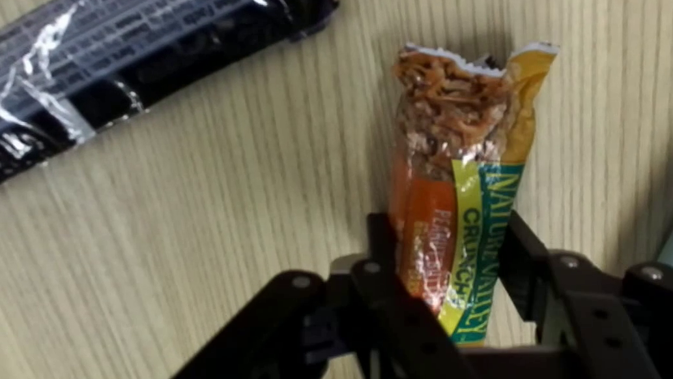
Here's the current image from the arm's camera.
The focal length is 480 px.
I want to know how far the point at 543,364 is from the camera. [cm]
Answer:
9.2 centimeters
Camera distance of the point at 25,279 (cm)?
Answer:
17.7 centimeters
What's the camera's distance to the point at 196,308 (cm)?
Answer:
18.4 centimeters
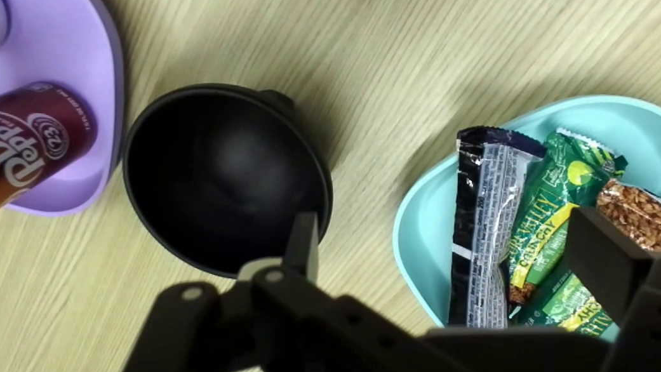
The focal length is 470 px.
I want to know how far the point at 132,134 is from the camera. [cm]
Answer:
25.6 centimeters
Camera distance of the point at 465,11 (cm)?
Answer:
25.3 centimeters
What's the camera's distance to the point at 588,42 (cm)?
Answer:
24.6 centimeters
